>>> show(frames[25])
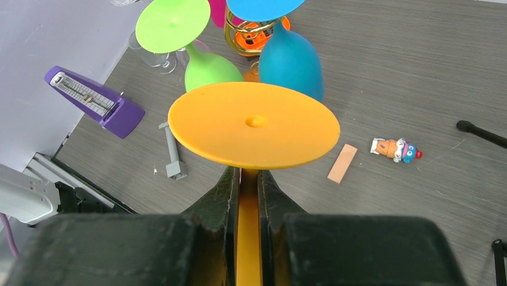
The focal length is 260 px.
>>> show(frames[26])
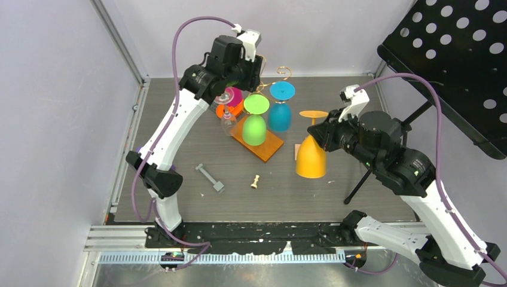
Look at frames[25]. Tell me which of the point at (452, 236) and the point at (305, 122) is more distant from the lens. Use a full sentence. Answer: Checking the point at (452, 236) against the point at (305, 122), the farther from the camera turns out to be the point at (452, 236).
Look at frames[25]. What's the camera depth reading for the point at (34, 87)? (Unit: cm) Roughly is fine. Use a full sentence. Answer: Looking through the camera, the point at (34, 87) is about 67 cm away.
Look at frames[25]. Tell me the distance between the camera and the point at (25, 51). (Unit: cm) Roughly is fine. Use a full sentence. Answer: The z-distance from the camera to the point at (25, 51) is 63 cm.
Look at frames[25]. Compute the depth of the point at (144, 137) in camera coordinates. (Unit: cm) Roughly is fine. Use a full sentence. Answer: The depth of the point at (144, 137) is 65 cm.
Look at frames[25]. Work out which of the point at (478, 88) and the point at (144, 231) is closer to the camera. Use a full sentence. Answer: When the point at (478, 88) and the point at (144, 231) are compared by distance to the camera, the closer is the point at (144, 231).
